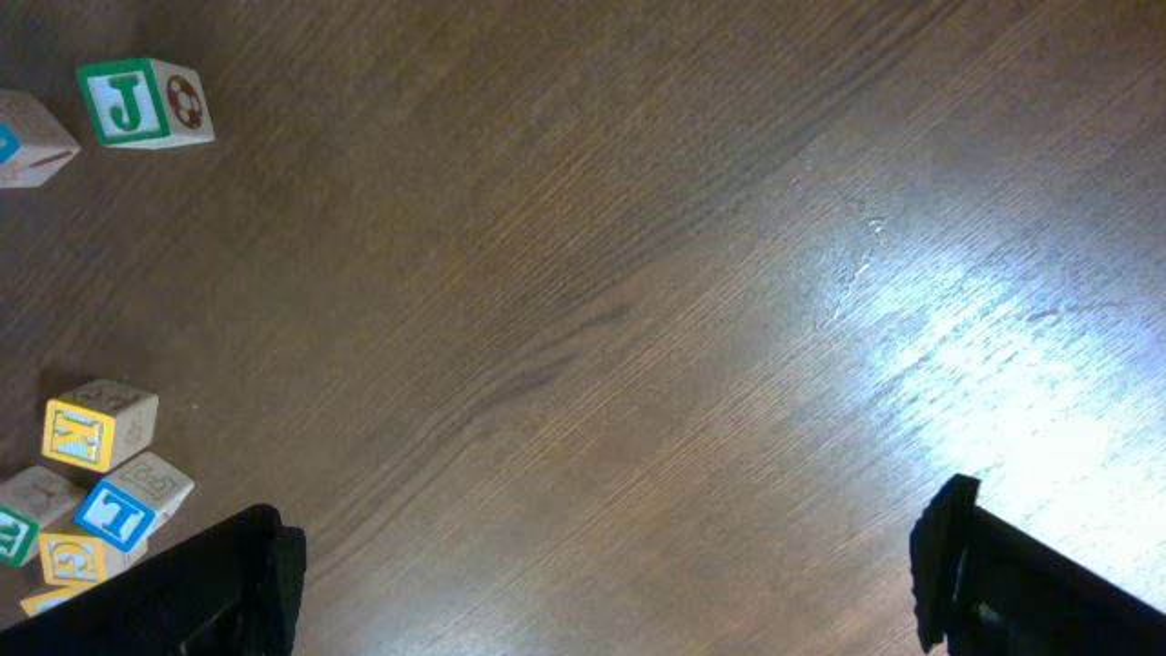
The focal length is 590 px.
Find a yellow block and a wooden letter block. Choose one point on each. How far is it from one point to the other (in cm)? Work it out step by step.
Yellow block: pixel (79, 429), depth ~ 27.0 cm
Wooden letter block: pixel (39, 146), depth ~ 24.6 cm
Difference in the image plane ~ 12.3 cm
Depth difference = 27.0 - 24.6 = 2.4 cm
Total distance = sqrt(difference in the image plane**2 + depth difference**2) = sqrt(12.3**2 + 2.4**2) = 12.5 cm
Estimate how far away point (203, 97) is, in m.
0.261
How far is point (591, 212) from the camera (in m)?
0.277
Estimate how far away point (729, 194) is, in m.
0.275
